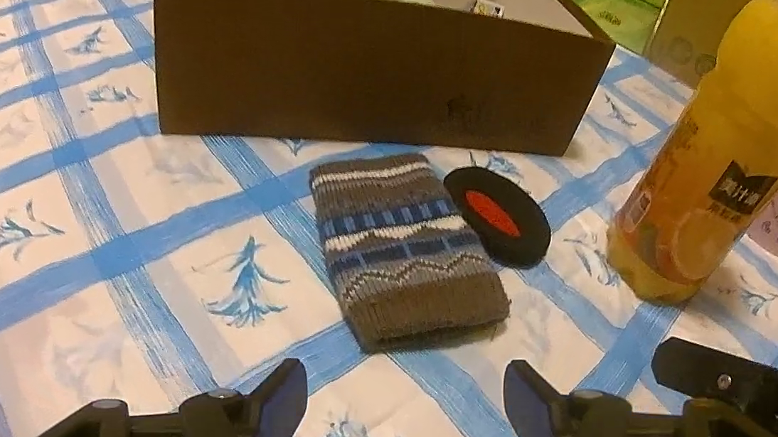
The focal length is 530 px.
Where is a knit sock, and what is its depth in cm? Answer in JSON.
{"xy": [411, 270], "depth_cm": 29.6}
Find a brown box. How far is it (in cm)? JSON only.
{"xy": [252, 55], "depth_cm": 33.1}
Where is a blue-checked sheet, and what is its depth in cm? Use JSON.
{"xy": [142, 267], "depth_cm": 28.1}
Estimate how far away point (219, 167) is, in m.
0.35
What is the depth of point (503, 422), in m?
0.26
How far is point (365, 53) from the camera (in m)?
0.35
